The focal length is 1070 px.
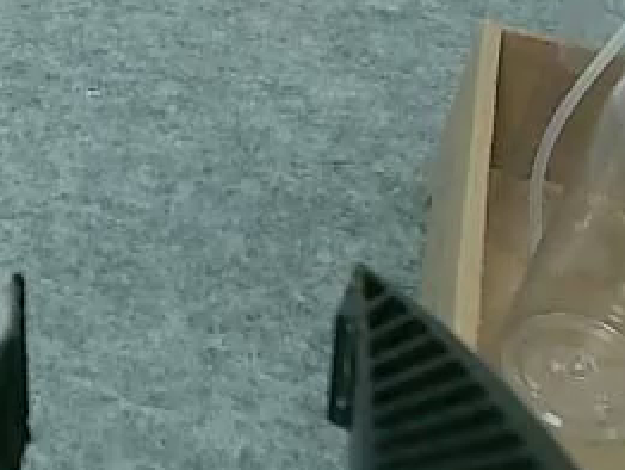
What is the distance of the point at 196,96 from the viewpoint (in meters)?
0.384

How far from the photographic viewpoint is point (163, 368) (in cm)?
29.7

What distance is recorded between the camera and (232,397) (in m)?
0.295

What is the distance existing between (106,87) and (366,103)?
95mm

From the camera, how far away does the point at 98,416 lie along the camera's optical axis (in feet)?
0.925

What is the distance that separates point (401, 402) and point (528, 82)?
24.9 cm

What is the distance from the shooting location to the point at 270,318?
1.039ft

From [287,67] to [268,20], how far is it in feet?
0.098

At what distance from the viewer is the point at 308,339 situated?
0.314 meters

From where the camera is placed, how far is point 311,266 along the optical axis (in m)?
0.335

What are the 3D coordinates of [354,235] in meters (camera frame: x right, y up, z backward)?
(0.013, 0.000, -0.347)

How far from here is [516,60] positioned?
1.134 ft

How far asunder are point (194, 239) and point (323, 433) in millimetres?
75

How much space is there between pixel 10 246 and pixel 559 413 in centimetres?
16.2

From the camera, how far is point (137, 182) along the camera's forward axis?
34.7 centimetres

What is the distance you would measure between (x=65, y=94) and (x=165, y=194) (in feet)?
0.201

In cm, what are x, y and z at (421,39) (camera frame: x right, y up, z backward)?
(4.3, 7.7, -42.9)

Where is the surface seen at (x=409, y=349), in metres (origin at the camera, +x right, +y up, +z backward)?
(0.010, -0.012, -0.123)
